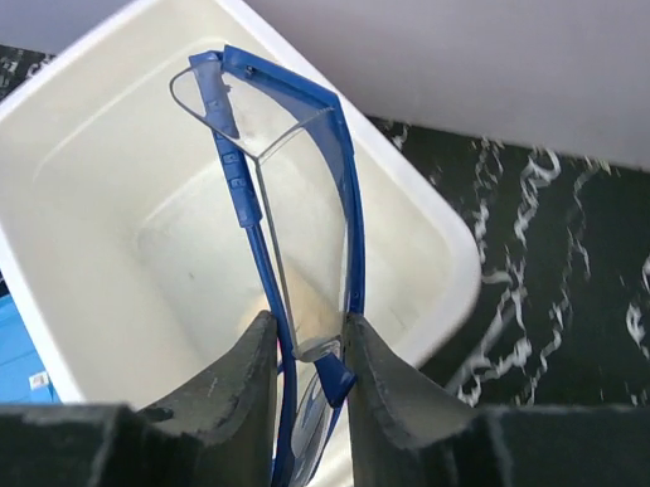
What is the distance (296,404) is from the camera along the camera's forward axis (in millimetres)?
127

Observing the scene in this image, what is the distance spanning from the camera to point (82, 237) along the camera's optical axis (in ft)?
1.363

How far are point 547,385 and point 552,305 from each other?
0.213 ft

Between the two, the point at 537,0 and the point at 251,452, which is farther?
the point at 537,0

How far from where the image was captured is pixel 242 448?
0.075 m

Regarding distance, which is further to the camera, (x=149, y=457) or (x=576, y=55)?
(x=576, y=55)

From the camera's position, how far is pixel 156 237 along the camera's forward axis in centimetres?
49.8

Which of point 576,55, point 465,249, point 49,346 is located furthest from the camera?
point 576,55

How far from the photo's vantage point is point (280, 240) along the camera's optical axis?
12.4 centimetres

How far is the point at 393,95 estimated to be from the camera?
18.02 inches

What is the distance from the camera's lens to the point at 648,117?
0.373 meters

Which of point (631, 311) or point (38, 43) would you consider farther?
point (38, 43)

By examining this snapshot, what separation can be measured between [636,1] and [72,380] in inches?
15.50

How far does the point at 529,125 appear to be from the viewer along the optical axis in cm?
42.9

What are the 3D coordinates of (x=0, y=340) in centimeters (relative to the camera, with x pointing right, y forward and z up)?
(-33.0, 49.0, -9.9)

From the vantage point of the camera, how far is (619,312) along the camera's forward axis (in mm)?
388

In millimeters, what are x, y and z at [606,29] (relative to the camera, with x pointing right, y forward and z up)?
(180, 320, 137)

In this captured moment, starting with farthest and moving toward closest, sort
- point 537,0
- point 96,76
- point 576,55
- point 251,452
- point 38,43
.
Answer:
1. point 38,43
2. point 96,76
3. point 576,55
4. point 537,0
5. point 251,452

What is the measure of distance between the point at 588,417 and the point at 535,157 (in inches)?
18.01

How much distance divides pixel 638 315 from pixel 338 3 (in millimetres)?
336

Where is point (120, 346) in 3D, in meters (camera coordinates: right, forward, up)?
(-0.144, 0.341, -0.073)

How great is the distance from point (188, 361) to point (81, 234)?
141 millimetres

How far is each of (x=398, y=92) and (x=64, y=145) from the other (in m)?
0.289
